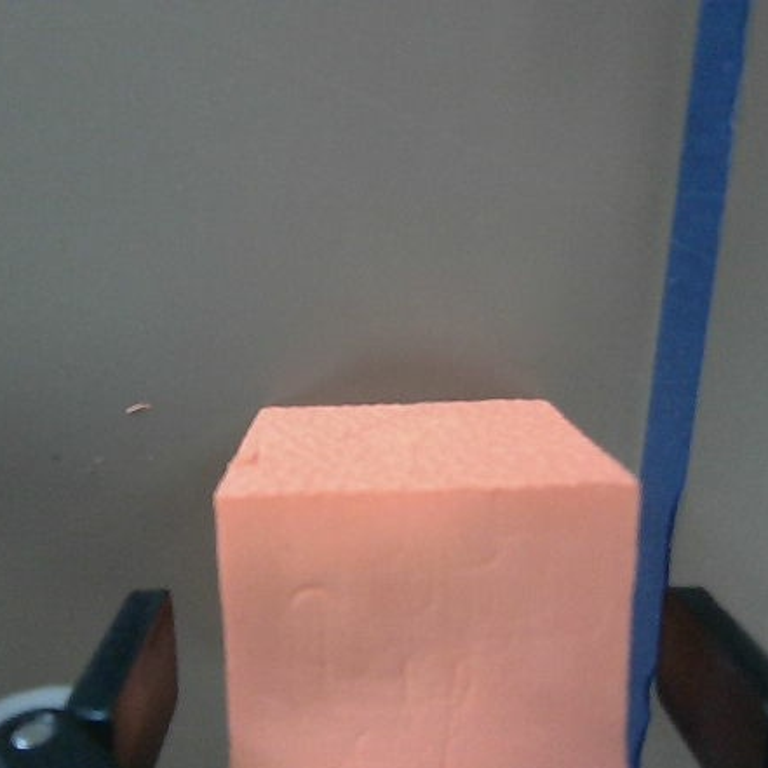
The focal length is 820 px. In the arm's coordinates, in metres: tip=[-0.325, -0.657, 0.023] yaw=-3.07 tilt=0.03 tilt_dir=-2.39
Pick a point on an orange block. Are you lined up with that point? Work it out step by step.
Orange block: pixel (429, 558)
Spot straight below the gripper: (414, 612)
Offset right in the image ≈ -0.001 m
Offset up in the image ≈ 0.028 m
Image right, in the arm's axes = (cos(yaw), sin(yaw)) = (cos(-3.07), sin(-3.07)) = (-0.997, -0.072)
Image up, in the arm's axes = (-sin(yaw), cos(yaw)) = (0.072, -0.997)
Move = offset right × image right + offset up × image up = -0.001 × (-0.997, -0.072) + 0.028 × (0.072, -0.997) = (0.003, -0.028) m
New position = tip + move = (-0.325, -0.657) + (0.003, -0.028) = (-0.322, -0.685) m
Length of the move = √(0.003² + (-0.028)²) = 0.028 m
Lined up (within 0.02 m)? 0.028 ≥ 0.02, so no
